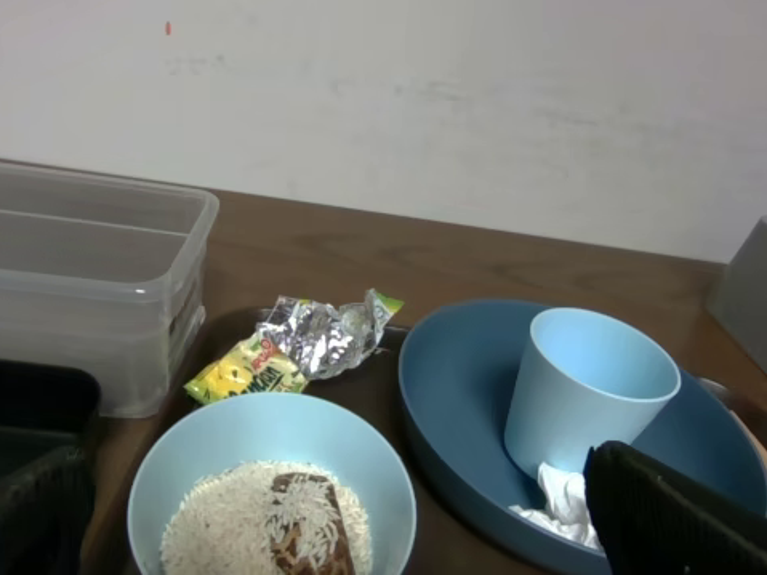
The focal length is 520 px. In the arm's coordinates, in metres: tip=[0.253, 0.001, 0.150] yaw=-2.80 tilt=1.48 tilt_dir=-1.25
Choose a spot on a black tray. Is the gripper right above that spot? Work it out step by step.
Black tray: pixel (453, 550)
Going straight down, the gripper lands: below the image
Offset right in the image ≈ 0.085 m
Offset up in the image ≈ 0.090 m
Image right, in the arm's axes = (cos(yaw), sin(yaw)) = (cos(-2.80), sin(-2.80)) = (-0.942, -0.335)
Image up, in the arm's axes = (-sin(yaw), cos(yaw)) = (0.335, -0.942)
Move = offset right × image right + offset up × image up = 0.085 × (-0.942, -0.335) + 0.090 × (0.335, -0.942) = (-0.050, -0.113) m
Goal = tip + move = (0.253, 0.001) + (-0.050, -0.113) = (0.203, -0.112) m
Length of the move = √((-0.050)² + (-0.113)²) = 0.124 m
Lined up (within 0.02 m)? 0.124 ≥ 0.02, so no
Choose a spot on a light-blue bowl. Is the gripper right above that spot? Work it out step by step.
Light-blue bowl: pixel (265, 425)
Going straight down, the gripper lands: below the image
Offset right in the image ≈ -0.018 m
Offset up in the image ≈ 0.133 m
Image right, in the arm's axes = (cos(yaw), sin(yaw)) = (cos(-2.80), sin(-2.80)) = (-0.942, -0.335)
Image up, in the arm's axes = (-sin(yaw), cos(yaw)) = (0.335, -0.942)
Move = offset right × image right + offset up × image up = -0.018 × (-0.942, -0.335) + 0.133 × (0.335, -0.942) = (0.062, -0.119) m
Goal = tip + move = (0.253, 0.001) + (0.062, -0.119) = (0.315, -0.118) m
Length of the move = √(0.062² + (-0.119)²) = 0.134 m
Lined up (within 0.02 m)? 0.134 ≥ 0.02, so no
